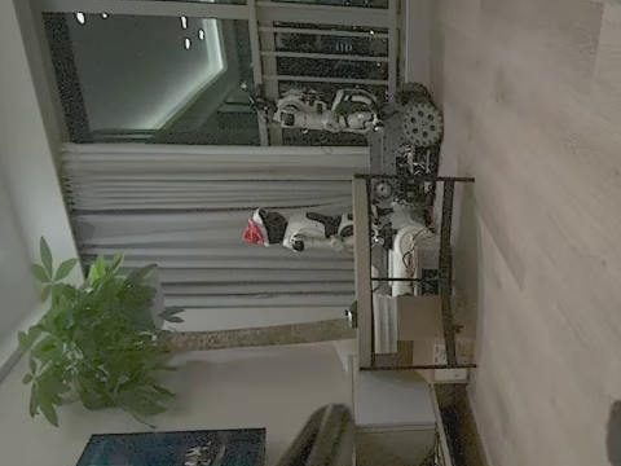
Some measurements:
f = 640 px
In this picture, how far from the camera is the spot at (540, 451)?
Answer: roughly 1.58 meters
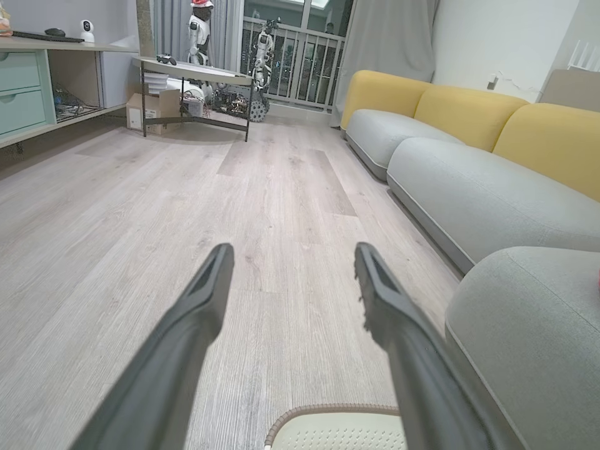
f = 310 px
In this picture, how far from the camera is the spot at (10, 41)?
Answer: roughly 1.10 meters
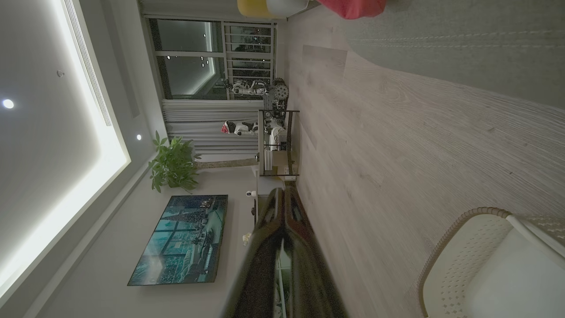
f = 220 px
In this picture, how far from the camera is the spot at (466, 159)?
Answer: roughly 0.51 meters
